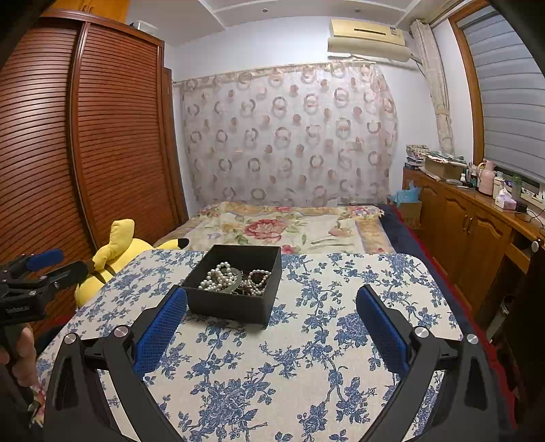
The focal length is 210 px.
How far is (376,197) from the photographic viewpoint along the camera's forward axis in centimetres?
202.5

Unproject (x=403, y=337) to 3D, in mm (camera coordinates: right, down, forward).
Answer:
(50, 41, 61)

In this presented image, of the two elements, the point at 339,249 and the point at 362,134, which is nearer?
the point at 339,249

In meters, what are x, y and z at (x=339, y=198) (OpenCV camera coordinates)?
(0.723, -0.327, 2.130)

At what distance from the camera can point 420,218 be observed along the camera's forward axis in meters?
1.55

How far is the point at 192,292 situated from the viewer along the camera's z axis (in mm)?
274

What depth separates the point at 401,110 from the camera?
161.8 cm

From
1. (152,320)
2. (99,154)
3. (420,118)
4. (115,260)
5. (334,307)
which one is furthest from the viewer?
(420,118)

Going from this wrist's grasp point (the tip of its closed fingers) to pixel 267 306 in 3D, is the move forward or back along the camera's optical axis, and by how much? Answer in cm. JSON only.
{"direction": "forward", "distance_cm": 13.8}

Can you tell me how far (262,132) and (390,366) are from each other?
7.192 feet

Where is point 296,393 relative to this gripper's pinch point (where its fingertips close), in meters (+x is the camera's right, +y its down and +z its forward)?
(0.026, 0.142, 0.046)

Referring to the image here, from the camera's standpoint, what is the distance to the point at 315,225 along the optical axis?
4.095 feet

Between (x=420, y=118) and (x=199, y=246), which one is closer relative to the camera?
(x=199, y=246)

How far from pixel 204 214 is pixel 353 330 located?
136.4 cm

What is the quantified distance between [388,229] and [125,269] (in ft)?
4.08

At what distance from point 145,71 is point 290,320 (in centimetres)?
151.4

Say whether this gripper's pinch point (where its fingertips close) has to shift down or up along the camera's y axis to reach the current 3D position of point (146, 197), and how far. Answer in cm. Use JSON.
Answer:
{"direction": "up", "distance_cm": 23.0}

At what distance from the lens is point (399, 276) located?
12.76 inches

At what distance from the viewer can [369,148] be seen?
1844 mm

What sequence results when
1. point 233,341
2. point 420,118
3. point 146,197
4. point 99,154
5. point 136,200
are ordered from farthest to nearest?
point 420,118 > point 146,197 > point 136,200 > point 99,154 > point 233,341

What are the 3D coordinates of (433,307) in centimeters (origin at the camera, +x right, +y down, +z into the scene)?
(25.5, 12.4, 24.0)

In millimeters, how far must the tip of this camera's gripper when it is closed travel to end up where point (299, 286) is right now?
227

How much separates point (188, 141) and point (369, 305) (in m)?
2.48

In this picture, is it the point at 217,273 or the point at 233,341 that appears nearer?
the point at 233,341

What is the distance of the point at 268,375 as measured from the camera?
0.657ft

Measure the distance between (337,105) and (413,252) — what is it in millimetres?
1617

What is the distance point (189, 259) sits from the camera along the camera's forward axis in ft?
1.48
